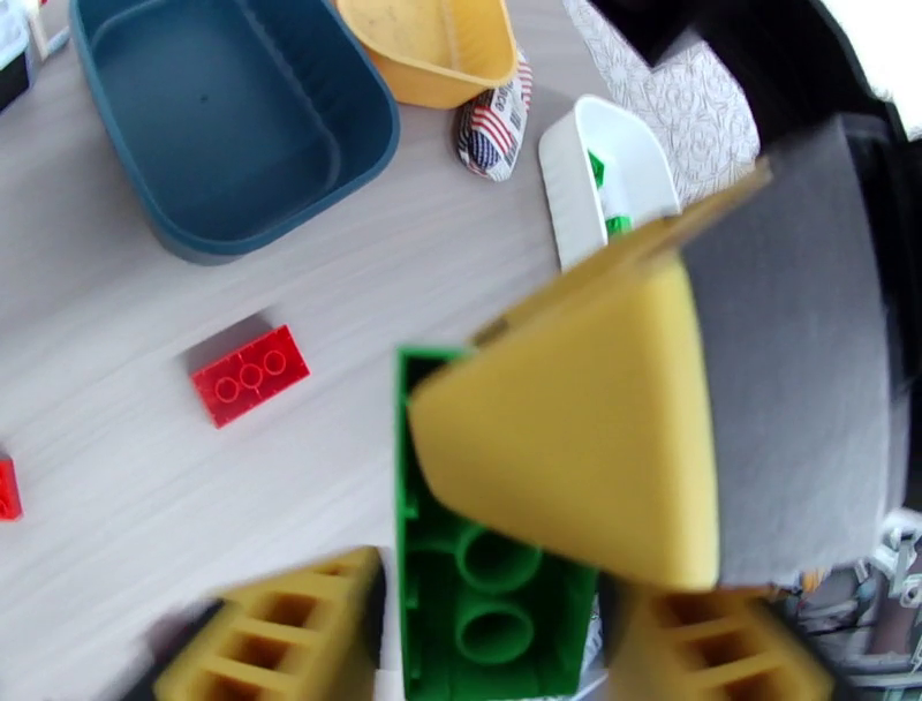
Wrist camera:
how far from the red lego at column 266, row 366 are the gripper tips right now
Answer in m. The Euclidean distance from the gripper fingertips to the red lego at column 266, row 366 is 0.194 m.
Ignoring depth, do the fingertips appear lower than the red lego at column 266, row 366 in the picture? Yes.
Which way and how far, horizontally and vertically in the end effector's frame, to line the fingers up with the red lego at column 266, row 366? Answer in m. The in-plane displacement from the gripper axis to the red lego at column 266, row 366 amounts to 0.114 m left and 0.039 m down.
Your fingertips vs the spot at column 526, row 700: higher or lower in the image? The fingertips are higher in the image.
